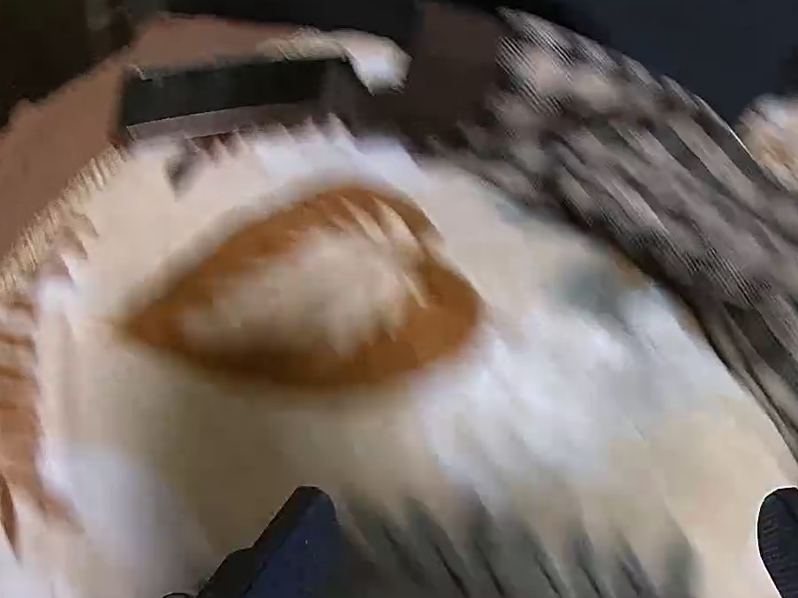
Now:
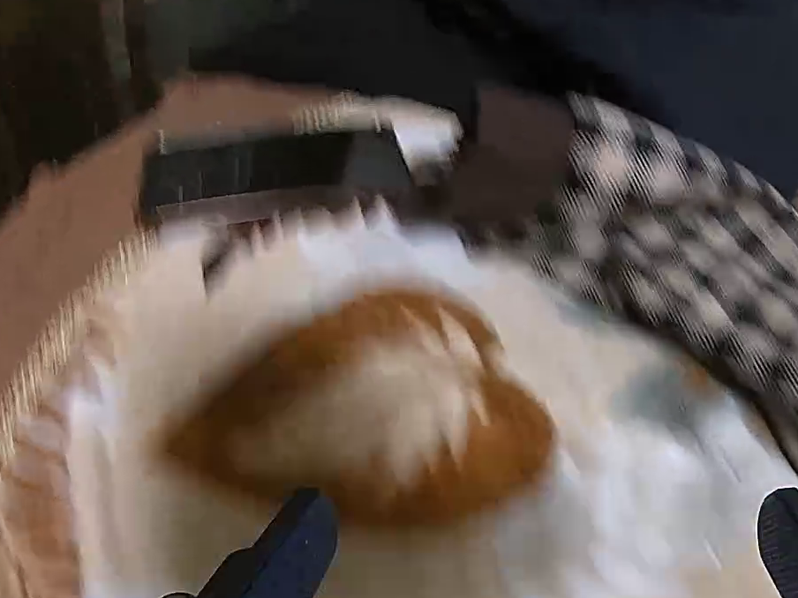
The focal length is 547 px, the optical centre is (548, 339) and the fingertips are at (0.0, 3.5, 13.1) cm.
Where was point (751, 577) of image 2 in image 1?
[675, 454]
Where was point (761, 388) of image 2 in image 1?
[688, 281]
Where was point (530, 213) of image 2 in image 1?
[469, 122]
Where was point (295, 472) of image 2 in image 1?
[244, 346]
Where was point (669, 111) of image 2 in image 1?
[611, 37]
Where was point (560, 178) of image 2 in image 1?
[492, 82]
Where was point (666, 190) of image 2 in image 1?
[598, 98]
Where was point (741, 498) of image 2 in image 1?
[666, 382]
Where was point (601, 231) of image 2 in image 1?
[539, 141]
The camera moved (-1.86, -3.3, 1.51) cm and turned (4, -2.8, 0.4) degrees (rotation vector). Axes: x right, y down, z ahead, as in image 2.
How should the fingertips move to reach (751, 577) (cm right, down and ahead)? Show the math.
Match in image 1: (675, 454)
Lens distortion: too large to triangulate
Estimated depth ≈ 18.7 cm
Right of the camera ≈ 7.9 cm
Down from the camera ≈ 9.2 cm
Offset = (right, down, depth) − fingertips = (7.9, 9.2, 18.7) − (0.0, 3.5, 13.1) = (7.9, 5.7, 5.6) cm
Between the fingers? no
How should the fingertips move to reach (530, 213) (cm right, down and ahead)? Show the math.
Match in image 1: (469, 122)
Lens distortion: too large to triangulate
Estimated depth ≈ 24.2 cm
Right of the camera = (x − centre x) × depth ÷ focal length = (530 − 548) × 24.2 ÷ 547 = -0.8 cm
Down from the camera = (y − centre y) × depth ÷ focal length = (213 − 339) × 24.2 ÷ 547 = -5.6 cm
Offset = (right, down, depth) − fingertips = (-0.8, -5.6, 24.2) − (0.0, 3.5, 13.1) = (-0.8, -9.1, 11.1) cm
Between the fingers? no
